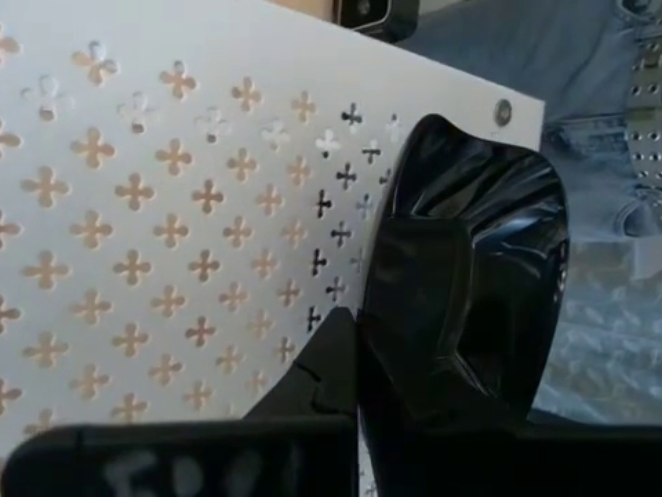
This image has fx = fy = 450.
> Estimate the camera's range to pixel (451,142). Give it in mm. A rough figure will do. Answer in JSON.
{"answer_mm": 134}
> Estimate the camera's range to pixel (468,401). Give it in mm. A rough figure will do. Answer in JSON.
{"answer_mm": 65}
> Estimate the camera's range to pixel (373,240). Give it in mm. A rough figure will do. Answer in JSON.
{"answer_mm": 132}
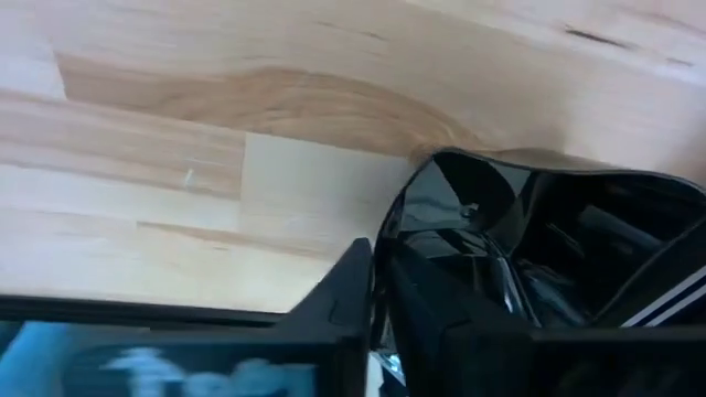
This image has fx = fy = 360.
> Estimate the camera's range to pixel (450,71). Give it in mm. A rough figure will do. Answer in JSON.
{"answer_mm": 99}
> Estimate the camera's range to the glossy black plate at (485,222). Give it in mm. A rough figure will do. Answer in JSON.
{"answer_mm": 129}
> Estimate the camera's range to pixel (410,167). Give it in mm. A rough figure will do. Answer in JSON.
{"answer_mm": 120}
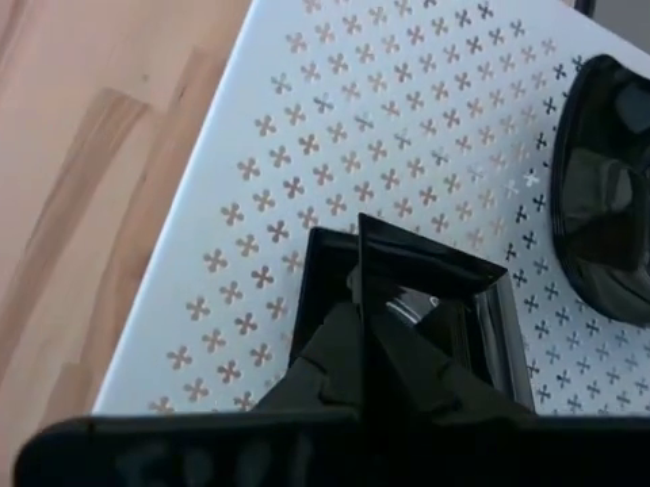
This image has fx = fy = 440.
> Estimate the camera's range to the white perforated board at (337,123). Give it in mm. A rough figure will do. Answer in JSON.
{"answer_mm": 154}
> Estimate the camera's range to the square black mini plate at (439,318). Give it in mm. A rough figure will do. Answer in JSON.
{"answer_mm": 133}
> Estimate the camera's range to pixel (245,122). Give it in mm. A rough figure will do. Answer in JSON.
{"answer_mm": 145}
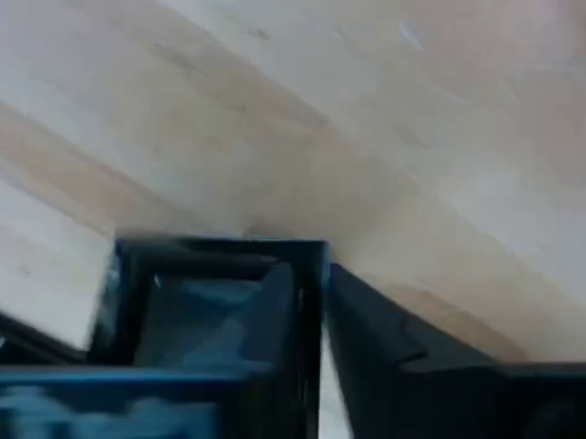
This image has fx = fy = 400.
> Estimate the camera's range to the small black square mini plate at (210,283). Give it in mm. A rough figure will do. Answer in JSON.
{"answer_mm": 103}
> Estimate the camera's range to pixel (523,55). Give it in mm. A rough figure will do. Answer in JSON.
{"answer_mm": 72}
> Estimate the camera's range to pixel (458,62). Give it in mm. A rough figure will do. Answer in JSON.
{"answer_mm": 74}
